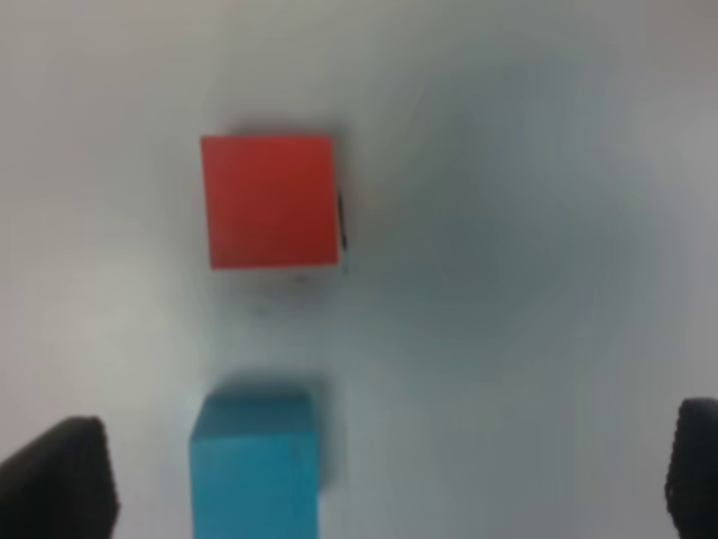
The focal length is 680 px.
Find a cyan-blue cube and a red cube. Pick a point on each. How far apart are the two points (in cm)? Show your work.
Cyan-blue cube: pixel (256, 466), depth ≈ 21.7 cm
Red cube: pixel (269, 202), depth ≈ 21.2 cm
Difference in the image plane ≈ 8.3 cm
Depth difference = 21.7 - 21.2 = 0.5 cm
Distance = sqrt(difference in the image plane^2 + depth difference^2) = sqrt(8.3^2 + 0.5^2) = 8.3 cm
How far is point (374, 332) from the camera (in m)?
0.259
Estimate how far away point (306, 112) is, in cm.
25.2
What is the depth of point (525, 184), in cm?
26.4
